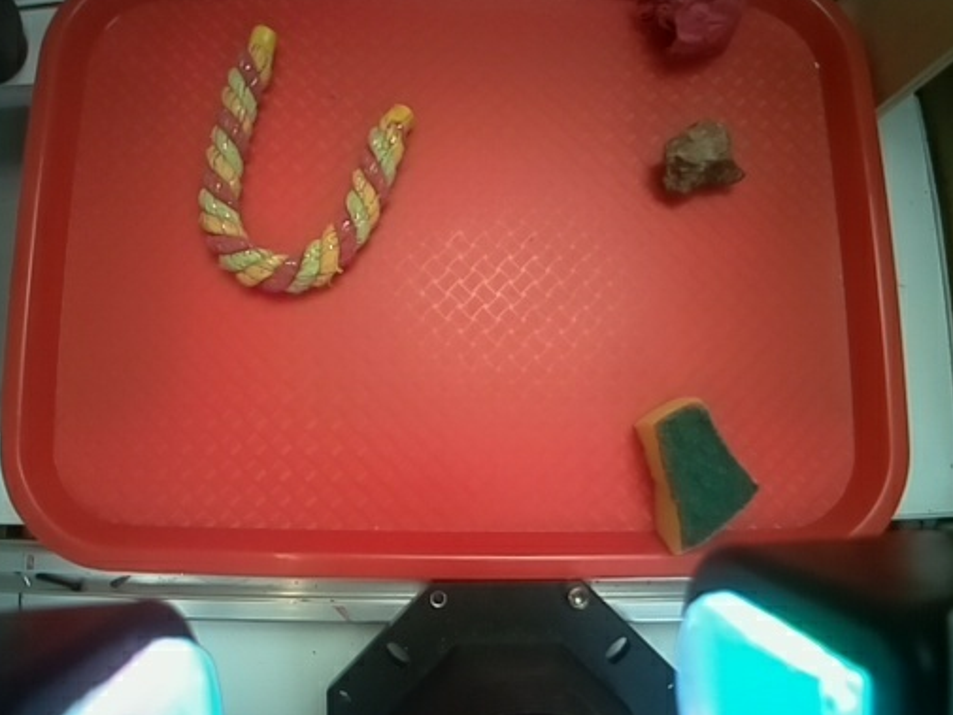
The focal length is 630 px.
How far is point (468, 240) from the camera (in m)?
0.294
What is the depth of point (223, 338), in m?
0.288
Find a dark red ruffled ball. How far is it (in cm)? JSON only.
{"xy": [693, 4], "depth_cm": 28.5}
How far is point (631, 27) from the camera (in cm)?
30.8
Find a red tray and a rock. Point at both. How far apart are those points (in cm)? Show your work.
Red tray: pixel (446, 474), depth ~ 28.4 cm
Rock: pixel (699, 159), depth ~ 28.0 cm
Offset in the image plane ~ 18.5 cm
Depth offset = 28.4 - 28.0 = 0.4 cm
Straight-line distance = sqrt(offset in the image plane**2 + depth offset**2) = sqrt(18.5**2 + 0.4**2) = 18.5 cm
